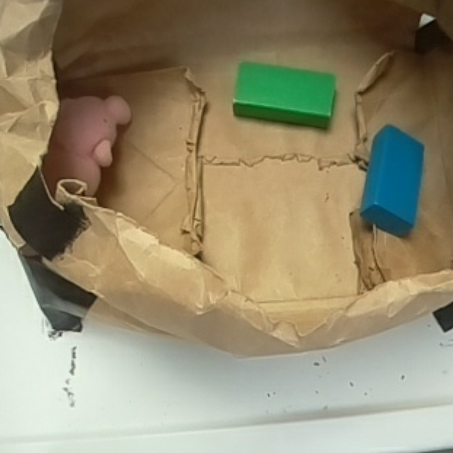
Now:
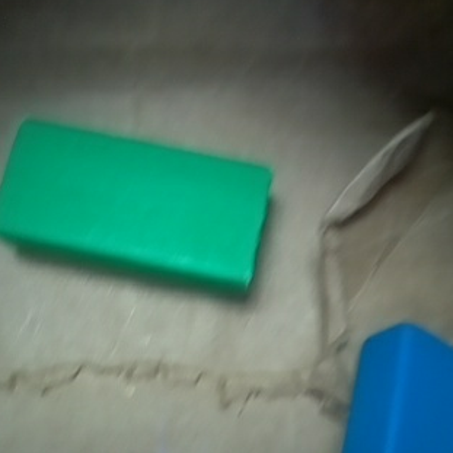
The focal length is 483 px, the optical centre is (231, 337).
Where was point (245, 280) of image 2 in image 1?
[328, 115]
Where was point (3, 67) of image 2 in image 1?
[222, 41]
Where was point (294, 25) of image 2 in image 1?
[340, 18]
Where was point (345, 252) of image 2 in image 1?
[364, 104]
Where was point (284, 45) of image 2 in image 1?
[336, 27]
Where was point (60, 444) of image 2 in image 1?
[259, 184]
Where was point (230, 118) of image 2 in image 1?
[316, 58]
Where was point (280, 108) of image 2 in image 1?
[336, 53]
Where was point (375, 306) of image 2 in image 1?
[377, 127]
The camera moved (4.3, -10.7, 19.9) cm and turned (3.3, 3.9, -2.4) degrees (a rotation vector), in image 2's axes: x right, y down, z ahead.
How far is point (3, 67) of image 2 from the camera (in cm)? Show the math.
Same point in image 1: (222, 41)
Lens distortion: too large to triangulate
Depth by eye ≈ 12.6 cm
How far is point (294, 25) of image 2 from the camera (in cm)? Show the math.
Same point in image 1: (340, 18)
Lens distortion: too large to triangulate
Depth by eye ≈ 12.8 cm
